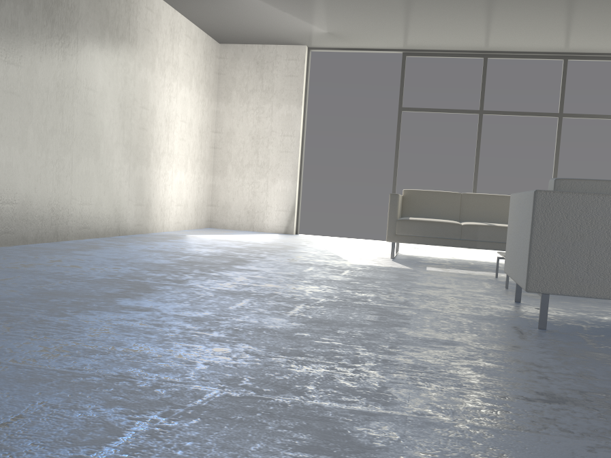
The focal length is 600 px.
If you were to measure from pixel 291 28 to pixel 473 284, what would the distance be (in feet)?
14.6

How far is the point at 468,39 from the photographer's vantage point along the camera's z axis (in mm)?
7161

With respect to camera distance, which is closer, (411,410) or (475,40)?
(411,410)

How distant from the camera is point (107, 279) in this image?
316 cm

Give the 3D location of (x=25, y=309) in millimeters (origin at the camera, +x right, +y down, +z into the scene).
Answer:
(-1054, 306, 2285)

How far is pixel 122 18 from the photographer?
5.72 m

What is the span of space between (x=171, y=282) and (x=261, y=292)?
0.52 metres

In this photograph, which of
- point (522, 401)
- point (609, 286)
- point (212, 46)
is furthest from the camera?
point (212, 46)

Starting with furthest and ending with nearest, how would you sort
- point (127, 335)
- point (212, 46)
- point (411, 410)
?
point (212, 46) > point (127, 335) > point (411, 410)

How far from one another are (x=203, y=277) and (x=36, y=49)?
95.3 inches

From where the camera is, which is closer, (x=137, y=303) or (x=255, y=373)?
(x=255, y=373)

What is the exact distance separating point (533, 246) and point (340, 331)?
931 mm

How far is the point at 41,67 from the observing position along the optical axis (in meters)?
4.61

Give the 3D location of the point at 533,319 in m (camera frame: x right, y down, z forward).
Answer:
(1.06, 0.42, 2.80)

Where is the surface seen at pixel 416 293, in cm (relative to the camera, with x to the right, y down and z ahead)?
(62, 36, 338)

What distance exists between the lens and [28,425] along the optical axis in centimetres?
121

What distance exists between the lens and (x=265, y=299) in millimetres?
2857

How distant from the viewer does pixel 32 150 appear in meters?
4.58

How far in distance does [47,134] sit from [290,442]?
4215 mm

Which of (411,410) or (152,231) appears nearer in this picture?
(411,410)

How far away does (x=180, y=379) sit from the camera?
1566mm

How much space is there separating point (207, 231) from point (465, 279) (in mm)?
4041

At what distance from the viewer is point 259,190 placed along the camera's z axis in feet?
26.8
